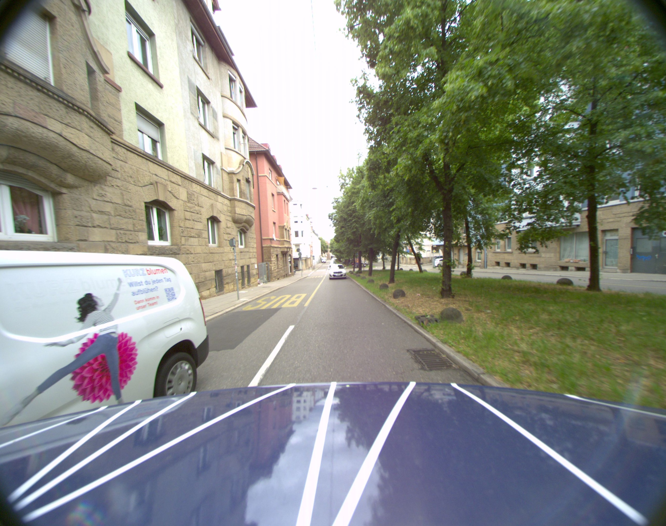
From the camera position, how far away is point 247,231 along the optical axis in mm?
17891

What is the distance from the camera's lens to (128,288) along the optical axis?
2321 millimetres

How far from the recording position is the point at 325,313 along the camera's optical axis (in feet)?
26.6

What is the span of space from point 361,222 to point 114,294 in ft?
61.4

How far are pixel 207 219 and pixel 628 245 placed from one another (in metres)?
25.2

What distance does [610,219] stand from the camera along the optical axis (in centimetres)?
1546

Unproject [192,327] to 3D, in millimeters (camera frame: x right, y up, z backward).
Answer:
(-1872, -812, -3091)

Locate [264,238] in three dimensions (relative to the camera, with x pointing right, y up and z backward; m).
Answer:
(-7.28, 2.80, -24.50)

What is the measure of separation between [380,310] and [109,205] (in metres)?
8.96

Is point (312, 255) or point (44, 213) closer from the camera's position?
point (44, 213)

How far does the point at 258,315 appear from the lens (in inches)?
333

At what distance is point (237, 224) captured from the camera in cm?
1577

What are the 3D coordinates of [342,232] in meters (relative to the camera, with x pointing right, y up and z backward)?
(0.68, 2.81, -20.12)

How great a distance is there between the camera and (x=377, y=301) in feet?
32.3

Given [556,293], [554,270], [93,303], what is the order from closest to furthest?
[93,303], [556,293], [554,270]

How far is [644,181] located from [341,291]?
12.0m

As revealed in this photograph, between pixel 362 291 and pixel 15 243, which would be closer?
pixel 15 243

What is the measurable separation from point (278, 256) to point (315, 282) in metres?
7.60

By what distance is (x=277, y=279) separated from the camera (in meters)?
26.4

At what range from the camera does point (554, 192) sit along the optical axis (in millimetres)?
6529

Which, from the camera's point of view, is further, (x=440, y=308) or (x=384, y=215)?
(x=384, y=215)

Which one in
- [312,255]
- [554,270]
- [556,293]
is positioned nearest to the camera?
[556,293]

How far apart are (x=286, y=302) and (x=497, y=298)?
825 centimetres
